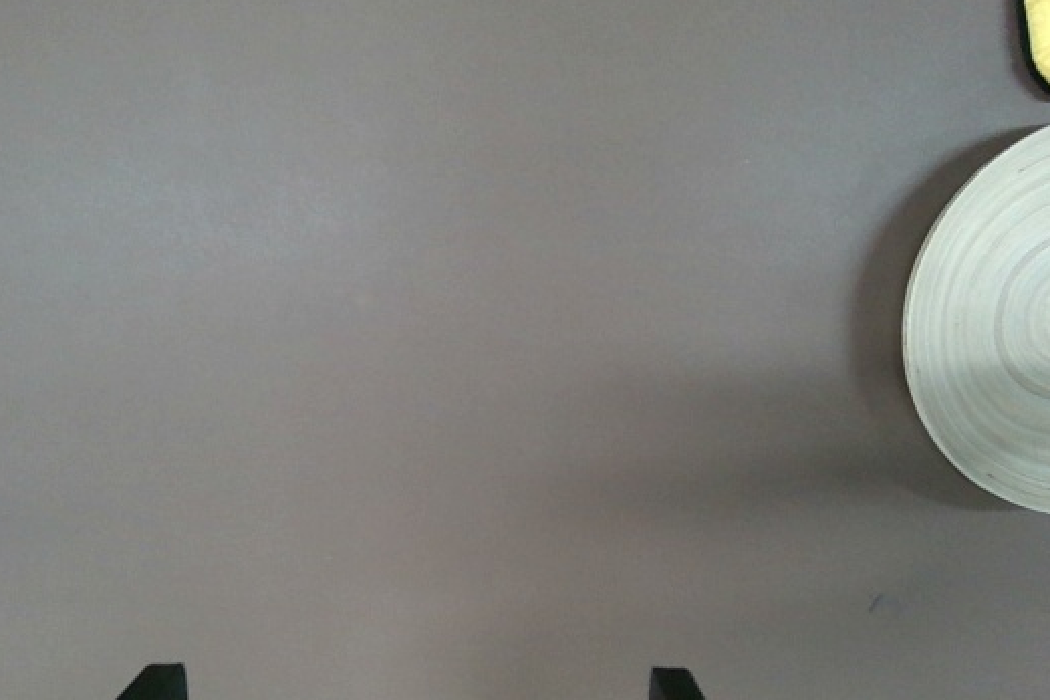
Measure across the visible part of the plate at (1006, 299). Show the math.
Physical size ≈ 25.7 cm
Opposite edges: (1004, 152), (1004, 499)
Size in the image = 499 − 152 = 347 px
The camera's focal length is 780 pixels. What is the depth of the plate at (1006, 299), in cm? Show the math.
Distance = focal length × physical size ÷ size in the image = 780 × 25.7 ÷ 347 = 57.8 cm
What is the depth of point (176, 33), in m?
0.58
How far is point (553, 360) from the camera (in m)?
0.62
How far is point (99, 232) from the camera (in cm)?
60.4
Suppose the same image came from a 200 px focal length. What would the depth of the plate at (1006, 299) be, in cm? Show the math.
Distance = focal length × physical size ÷ size in the image = 200 × 25.7 ÷ 347 = 14.8 cm
